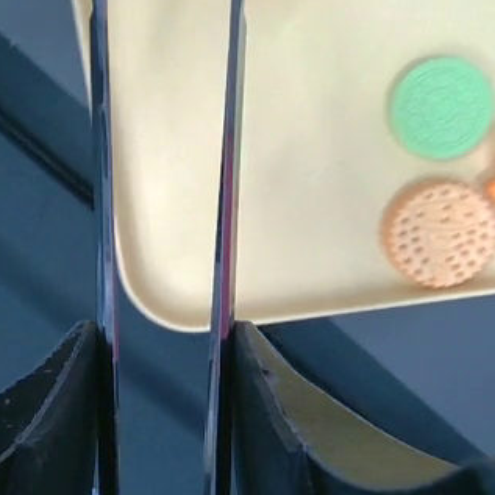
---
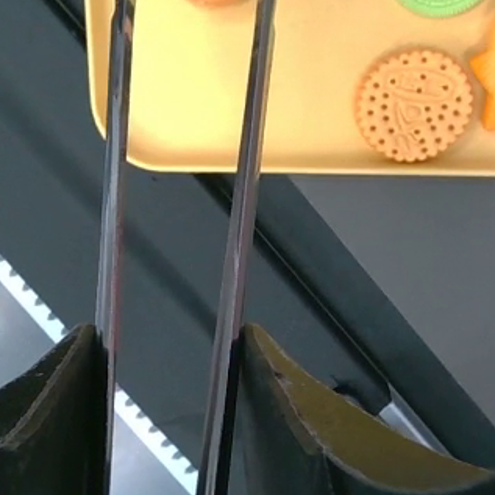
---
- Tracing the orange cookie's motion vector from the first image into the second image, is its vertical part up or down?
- up
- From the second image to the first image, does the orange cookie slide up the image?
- no
